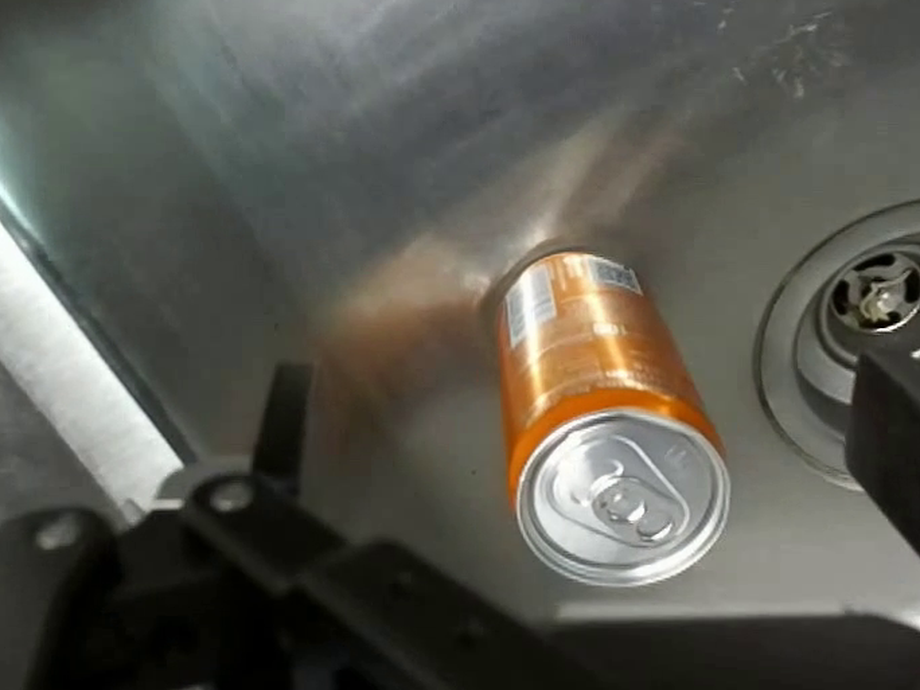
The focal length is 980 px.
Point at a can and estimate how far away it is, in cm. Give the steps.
Pixel: (616, 470)
Endpoints: (507, 442), (696, 394)
Span in pixels = sqrt((696 - 507)^2 + (442 - 394)^2) = 195 px
Actual span ≈ 5.0 cm
Distance = focal length * actual span / span in pixels = 980 * 5.0 / 195 = 25.1 cm
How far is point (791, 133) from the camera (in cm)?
31.6
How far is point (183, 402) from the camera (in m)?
0.236
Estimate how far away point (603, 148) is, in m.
0.320
